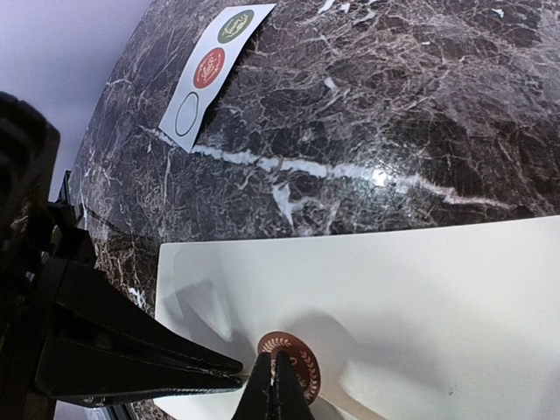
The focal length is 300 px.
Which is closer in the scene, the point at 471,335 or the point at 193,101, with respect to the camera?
the point at 471,335

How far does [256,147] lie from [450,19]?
107 mm

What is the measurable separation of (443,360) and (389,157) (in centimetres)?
7.0

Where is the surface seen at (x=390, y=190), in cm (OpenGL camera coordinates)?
(4.1, 0.7, -9.7)

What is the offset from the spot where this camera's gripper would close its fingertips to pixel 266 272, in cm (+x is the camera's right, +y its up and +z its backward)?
(-0.3, 2.6, -3.1)

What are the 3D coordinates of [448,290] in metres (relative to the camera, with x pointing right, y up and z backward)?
(0.053, -0.024, -0.077)

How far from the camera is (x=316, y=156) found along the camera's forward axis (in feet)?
0.40

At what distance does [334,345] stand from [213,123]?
0.14m

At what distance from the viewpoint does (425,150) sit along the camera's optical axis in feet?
0.30

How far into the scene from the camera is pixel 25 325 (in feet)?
0.23

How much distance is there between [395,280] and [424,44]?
3.59 inches

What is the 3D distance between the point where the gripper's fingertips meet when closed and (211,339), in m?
0.06

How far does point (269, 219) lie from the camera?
13.0 cm

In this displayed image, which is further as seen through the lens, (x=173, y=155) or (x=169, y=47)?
(x=169, y=47)

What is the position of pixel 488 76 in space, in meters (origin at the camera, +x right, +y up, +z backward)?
(0.075, 0.047, -0.078)

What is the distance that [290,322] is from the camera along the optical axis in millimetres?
111

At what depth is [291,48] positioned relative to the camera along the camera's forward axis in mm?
143

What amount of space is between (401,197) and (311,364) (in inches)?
2.46

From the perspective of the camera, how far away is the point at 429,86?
0.09 m

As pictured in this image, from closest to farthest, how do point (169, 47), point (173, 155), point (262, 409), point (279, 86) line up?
point (262, 409) < point (279, 86) < point (173, 155) < point (169, 47)

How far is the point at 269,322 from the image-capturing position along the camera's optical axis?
0.386ft

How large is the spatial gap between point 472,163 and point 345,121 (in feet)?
0.17

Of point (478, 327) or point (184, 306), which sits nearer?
point (478, 327)

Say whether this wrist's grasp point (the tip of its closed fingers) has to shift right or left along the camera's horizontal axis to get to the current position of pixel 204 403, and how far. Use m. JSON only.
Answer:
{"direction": "left", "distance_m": 0.036}

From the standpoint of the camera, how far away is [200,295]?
148 mm

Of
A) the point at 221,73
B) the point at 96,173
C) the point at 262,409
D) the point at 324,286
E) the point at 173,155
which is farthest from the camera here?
the point at 96,173

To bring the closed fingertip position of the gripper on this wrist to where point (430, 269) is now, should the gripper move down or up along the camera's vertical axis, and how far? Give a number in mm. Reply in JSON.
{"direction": "up", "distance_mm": 34}
